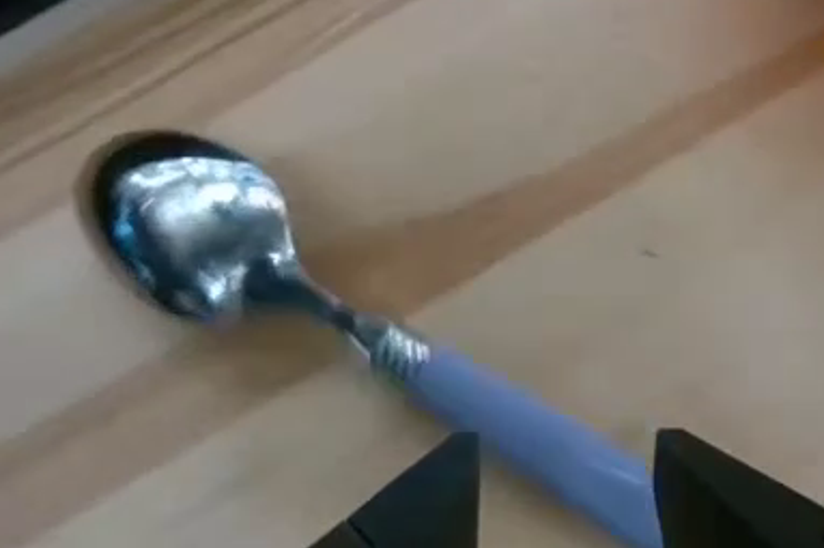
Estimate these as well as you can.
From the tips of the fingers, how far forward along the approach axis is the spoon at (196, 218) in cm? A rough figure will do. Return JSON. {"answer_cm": 4}
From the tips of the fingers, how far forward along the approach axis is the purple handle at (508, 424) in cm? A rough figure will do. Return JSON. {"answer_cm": 3}
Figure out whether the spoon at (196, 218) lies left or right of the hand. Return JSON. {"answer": "left"}
